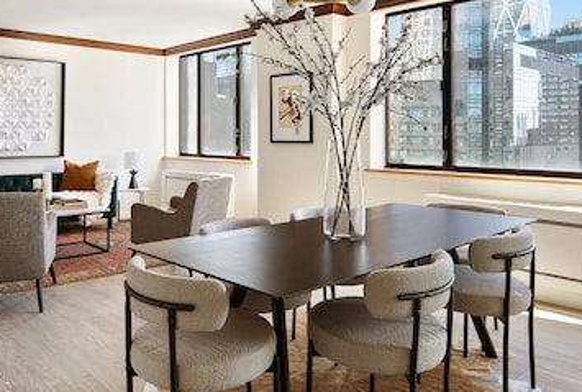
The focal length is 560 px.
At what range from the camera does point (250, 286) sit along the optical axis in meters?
1.77

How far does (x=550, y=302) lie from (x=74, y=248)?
4.27m

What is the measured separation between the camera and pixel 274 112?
19.5 ft

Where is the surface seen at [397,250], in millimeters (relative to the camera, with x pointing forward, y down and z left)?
(2346, 215, -426)

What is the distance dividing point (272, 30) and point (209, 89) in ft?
17.5

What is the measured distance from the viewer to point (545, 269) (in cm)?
413

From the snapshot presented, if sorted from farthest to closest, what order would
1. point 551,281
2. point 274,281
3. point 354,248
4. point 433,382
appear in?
point 551,281, point 433,382, point 354,248, point 274,281

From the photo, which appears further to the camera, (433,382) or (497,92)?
(497,92)

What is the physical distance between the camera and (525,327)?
3709 millimetres

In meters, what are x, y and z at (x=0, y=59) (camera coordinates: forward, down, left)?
(6.27, -1.62, 3.46)

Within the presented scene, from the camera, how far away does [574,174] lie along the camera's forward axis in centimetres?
434

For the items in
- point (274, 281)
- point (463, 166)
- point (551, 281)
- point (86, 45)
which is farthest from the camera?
point (86, 45)

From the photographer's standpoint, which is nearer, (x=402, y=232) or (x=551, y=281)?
(x=402, y=232)

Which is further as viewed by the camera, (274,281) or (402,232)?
(402,232)

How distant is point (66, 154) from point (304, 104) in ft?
18.0

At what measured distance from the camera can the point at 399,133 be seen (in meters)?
5.40

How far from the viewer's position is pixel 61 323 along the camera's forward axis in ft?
11.4

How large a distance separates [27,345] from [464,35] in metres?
4.15

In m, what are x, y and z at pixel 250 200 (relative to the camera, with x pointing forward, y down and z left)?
(6.89, 0.05, 0.52)

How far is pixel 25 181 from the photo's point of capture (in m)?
6.31

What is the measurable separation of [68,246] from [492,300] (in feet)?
14.5

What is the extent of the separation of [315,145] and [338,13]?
4.25 ft

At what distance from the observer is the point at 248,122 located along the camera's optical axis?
23.0 feet
